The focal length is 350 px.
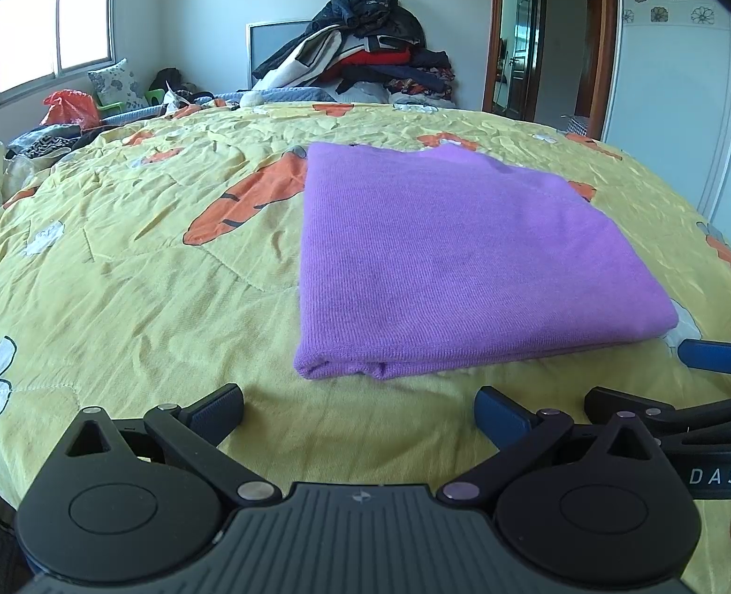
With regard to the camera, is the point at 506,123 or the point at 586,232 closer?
the point at 586,232

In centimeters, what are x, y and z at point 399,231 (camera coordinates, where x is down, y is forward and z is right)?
(-3.7, 19.5, 1.9)

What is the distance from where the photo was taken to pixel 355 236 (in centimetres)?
18.8

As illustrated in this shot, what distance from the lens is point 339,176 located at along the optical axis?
25.0 centimetres

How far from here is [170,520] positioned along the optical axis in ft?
0.150

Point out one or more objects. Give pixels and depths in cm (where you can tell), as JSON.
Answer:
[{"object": "orange bag", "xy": [72, 106]}, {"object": "cushion", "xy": [116, 82], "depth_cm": 161.4}, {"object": "yellow bedspread", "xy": [130, 284], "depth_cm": 19.3}, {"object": "purple knit sweater", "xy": [459, 256], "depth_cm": 17.9}]

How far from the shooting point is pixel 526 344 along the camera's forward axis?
5.44 inches

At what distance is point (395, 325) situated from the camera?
14.1cm

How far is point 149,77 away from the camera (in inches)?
81.47

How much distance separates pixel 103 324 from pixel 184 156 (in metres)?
0.305

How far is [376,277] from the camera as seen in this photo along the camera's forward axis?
163 mm

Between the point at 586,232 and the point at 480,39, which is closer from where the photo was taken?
the point at 586,232

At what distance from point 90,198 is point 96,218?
0.060 m

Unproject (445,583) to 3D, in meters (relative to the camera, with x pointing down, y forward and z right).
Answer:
(0.042, 0.038, 0.012)

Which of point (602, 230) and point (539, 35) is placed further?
point (539, 35)

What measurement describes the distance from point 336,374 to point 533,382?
8.8 centimetres

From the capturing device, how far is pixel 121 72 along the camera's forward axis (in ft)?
5.362

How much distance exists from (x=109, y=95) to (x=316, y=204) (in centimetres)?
257.4
